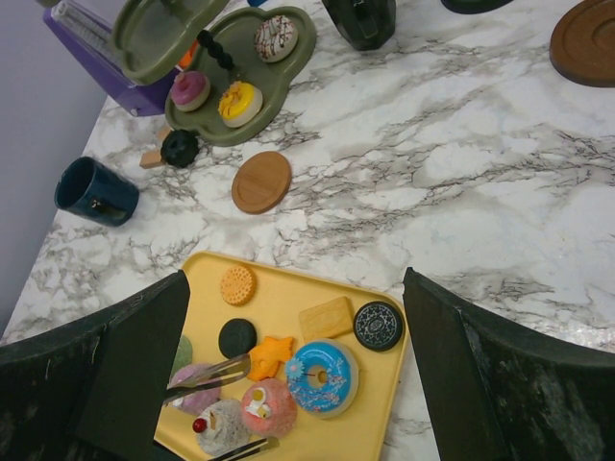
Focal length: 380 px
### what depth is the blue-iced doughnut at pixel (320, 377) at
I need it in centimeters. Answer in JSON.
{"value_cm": 35.1}

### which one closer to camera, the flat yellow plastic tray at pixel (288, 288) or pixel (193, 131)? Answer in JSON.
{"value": "flat yellow plastic tray at pixel (288, 288)"}

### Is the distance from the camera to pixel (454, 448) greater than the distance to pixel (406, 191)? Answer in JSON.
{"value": false}

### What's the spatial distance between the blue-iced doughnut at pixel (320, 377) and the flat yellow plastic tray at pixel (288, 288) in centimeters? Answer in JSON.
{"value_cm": 10.8}

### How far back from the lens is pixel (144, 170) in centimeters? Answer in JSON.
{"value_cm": 63.6}

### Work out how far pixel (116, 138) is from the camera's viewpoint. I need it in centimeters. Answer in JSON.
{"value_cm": 71.7}

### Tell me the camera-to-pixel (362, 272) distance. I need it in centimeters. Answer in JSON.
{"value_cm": 39.3}

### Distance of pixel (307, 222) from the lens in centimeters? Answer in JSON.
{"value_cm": 44.7}

